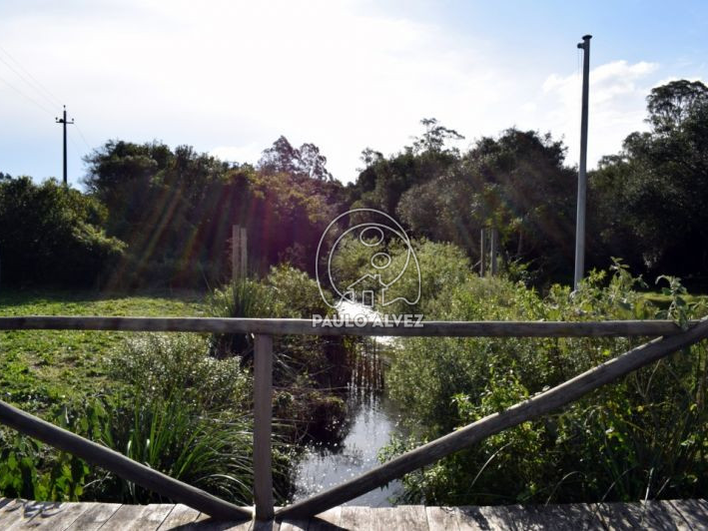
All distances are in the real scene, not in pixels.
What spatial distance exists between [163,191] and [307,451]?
19.4 meters

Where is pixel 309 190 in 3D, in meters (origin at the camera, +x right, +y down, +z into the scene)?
(-2.38, -4.02, 30.61)

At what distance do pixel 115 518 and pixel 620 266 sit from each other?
9.86 ft

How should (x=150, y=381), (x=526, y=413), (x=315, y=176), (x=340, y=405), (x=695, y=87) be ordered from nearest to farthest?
(x=526, y=413) < (x=150, y=381) < (x=340, y=405) < (x=695, y=87) < (x=315, y=176)

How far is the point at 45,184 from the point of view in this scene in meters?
17.8

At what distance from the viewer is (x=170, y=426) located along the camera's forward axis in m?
3.27

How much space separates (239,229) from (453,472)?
272 inches

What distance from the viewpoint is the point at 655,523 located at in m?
2.36

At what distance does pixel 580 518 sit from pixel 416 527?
713 millimetres

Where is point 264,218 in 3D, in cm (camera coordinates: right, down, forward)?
(-355, -188, 2280)

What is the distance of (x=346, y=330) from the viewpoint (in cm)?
236

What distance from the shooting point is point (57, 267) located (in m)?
17.1

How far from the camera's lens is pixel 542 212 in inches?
718

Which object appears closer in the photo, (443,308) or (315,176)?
(443,308)

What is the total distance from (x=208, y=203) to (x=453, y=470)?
69.4 ft

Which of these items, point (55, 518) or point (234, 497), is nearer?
point (55, 518)

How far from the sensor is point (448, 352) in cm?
494

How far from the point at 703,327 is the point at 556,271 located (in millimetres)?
18875

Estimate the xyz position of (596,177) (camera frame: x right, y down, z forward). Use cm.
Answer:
(985, -359, 2294)

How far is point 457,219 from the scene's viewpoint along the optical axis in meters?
20.1

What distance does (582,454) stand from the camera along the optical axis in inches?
113

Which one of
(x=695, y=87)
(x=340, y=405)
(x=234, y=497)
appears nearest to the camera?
(x=234, y=497)

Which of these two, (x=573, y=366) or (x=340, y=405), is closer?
(x=573, y=366)
